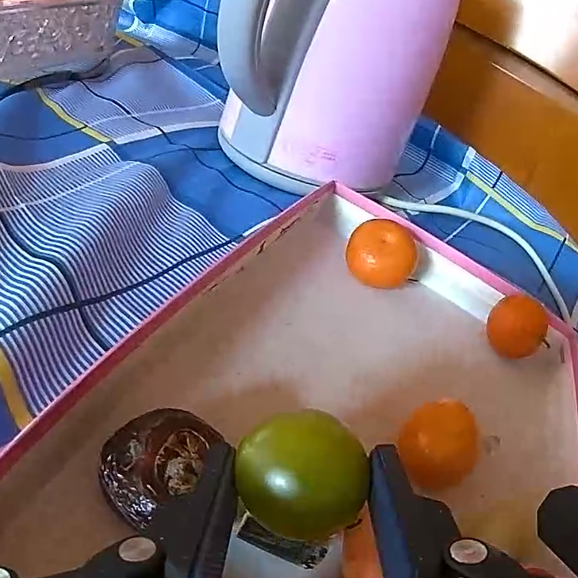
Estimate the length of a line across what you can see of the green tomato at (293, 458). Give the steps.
Physical size ≈ 3.1 cm
Edge pixels: (271, 418), (335, 531)
Size in pixels = sqrt((335 - 271)^2 + (531 - 418)^2) = 130 px
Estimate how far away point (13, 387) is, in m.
0.146
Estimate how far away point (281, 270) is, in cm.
25.2
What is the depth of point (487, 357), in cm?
27.3
